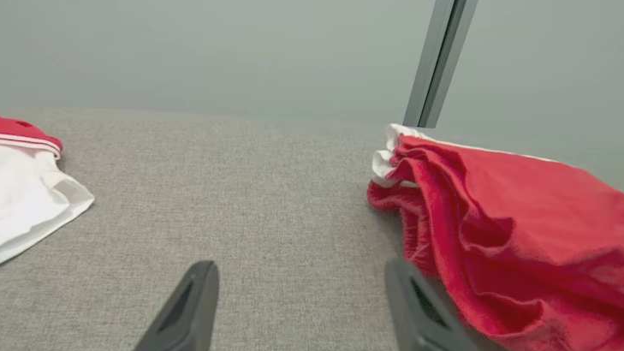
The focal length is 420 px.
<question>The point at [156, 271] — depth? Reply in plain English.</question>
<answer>202 mm or so.</answer>
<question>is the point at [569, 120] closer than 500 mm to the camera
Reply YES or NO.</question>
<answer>NO</answer>
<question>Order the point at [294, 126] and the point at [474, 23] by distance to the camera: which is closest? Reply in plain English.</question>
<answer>The point at [294, 126], it seems.</answer>
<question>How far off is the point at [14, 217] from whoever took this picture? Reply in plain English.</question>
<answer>That's 204 mm.</answer>
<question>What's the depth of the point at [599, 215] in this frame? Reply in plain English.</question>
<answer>It's about 194 mm away.</answer>
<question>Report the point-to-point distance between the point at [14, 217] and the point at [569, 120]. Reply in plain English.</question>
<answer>Straight line: 814 mm.</answer>
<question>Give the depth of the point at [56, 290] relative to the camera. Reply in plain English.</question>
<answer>About 185 mm.</answer>
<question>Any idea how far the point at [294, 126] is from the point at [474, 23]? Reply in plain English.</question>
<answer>403 mm</answer>
